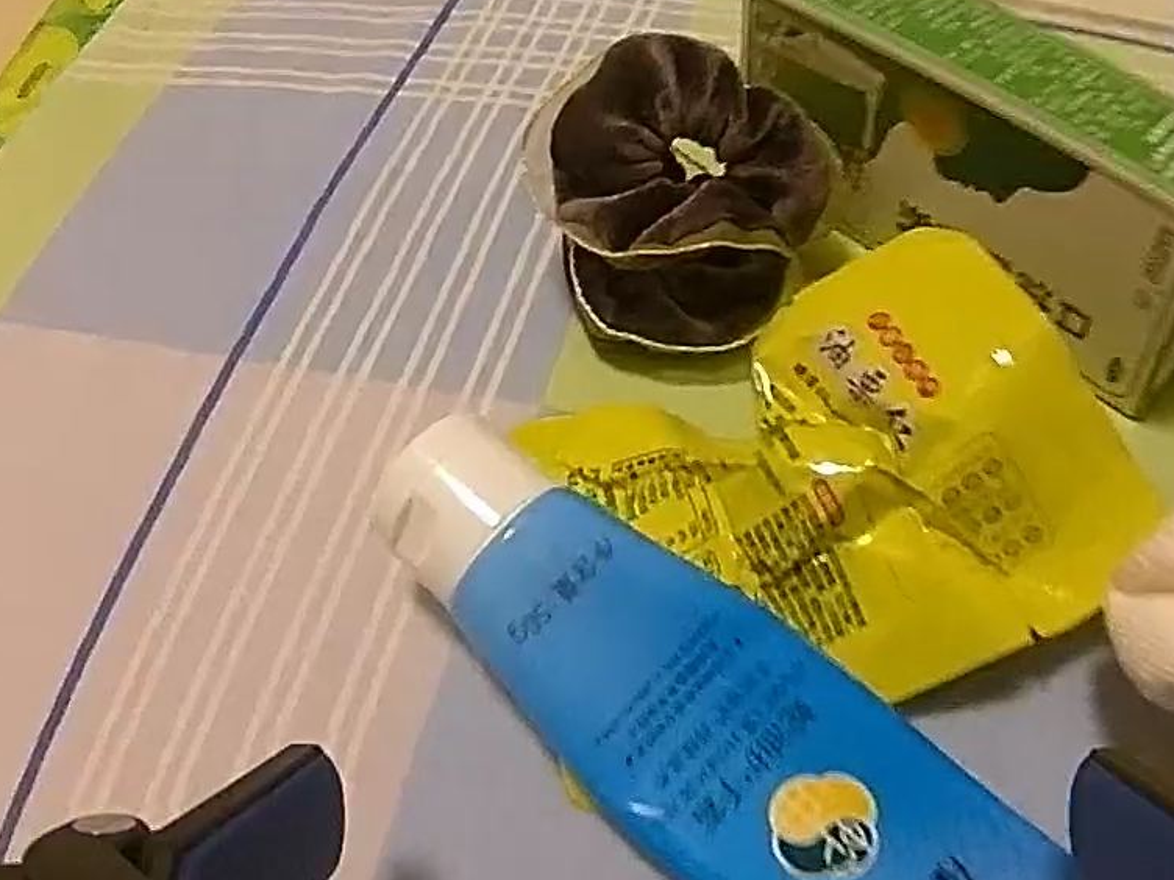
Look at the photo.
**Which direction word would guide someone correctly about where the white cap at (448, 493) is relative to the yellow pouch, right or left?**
Left.

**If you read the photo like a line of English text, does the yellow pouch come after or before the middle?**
After.

